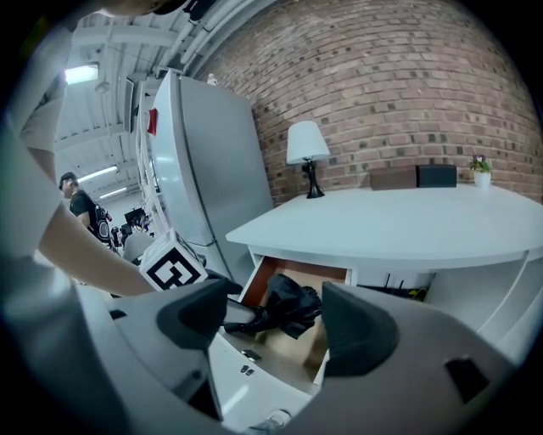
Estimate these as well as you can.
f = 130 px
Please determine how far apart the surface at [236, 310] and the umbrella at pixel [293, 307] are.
15 cm.
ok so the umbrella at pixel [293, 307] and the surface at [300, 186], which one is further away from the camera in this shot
The surface at [300, 186].
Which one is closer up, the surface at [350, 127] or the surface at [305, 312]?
The surface at [305, 312].
